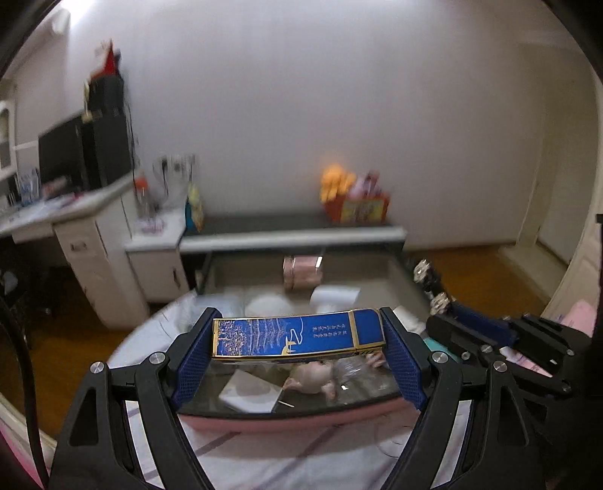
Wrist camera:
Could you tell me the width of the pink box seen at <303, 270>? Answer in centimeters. 5.1 cm.
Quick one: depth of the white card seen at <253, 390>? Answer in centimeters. 17.3 cm.
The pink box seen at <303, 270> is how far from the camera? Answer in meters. 0.297 m.
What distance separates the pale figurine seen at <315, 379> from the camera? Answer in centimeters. 17.7 cm.
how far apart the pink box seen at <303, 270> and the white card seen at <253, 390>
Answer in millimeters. 165 mm.
